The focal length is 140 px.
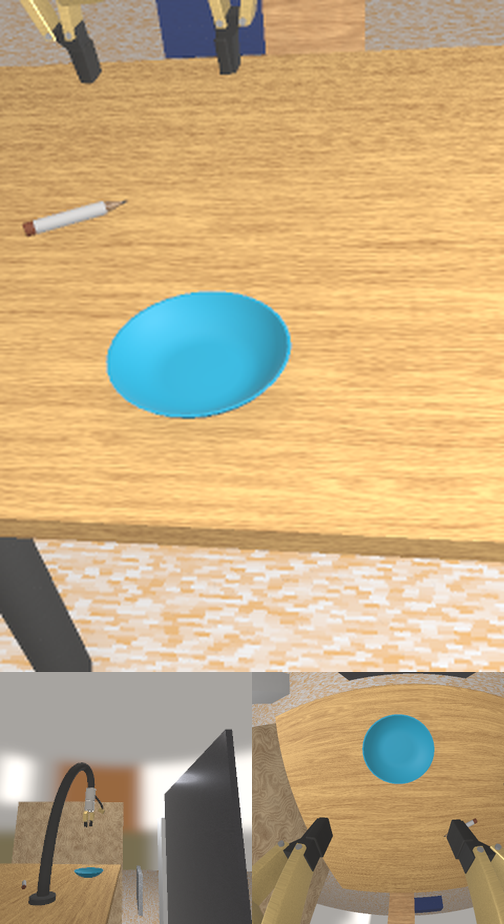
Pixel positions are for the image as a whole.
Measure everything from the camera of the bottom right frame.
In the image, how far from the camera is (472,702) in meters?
0.242

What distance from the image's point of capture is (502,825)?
15.39 inches

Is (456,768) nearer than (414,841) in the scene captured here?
Yes

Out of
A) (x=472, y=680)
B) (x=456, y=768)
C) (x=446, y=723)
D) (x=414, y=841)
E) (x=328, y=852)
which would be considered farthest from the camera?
(x=472, y=680)

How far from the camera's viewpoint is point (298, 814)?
658mm

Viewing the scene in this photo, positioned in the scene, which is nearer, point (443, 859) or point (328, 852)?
point (443, 859)

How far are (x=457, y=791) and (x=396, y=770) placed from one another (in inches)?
7.18

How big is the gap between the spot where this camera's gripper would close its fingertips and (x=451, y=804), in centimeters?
35.0

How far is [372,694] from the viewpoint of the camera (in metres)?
0.279

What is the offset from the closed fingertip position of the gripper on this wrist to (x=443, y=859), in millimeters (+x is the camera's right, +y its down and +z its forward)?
(256, 232, 402)

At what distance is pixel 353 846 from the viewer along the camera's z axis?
525mm

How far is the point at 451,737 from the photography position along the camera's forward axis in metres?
0.298

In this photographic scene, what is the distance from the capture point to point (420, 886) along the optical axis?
632 millimetres

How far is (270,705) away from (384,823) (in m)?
1.725

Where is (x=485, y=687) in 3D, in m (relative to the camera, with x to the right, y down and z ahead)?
(0.879, -0.954, 0.713)

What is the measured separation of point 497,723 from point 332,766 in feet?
1.540

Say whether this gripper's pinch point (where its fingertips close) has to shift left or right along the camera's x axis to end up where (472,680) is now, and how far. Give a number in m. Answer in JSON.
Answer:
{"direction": "right", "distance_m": 0.743}

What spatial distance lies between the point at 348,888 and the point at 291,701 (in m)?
1.632

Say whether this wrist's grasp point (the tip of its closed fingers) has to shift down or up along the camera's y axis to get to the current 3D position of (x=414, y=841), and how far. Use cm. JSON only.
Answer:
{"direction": "down", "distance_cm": 12.8}

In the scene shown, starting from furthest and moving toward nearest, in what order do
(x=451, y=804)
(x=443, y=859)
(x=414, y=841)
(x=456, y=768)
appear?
(x=443, y=859), (x=414, y=841), (x=451, y=804), (x=456, y=768)

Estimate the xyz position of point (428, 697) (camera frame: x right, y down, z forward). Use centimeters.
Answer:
(11.1, -23.5, 26.2)

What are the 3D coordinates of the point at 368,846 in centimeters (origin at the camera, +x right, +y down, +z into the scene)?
(-3.5, 17.8, 51.2)

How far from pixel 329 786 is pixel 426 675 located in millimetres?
1119

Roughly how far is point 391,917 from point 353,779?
127.1 centimetres

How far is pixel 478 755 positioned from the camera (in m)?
0.304

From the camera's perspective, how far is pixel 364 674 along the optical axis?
79.8 centimetres
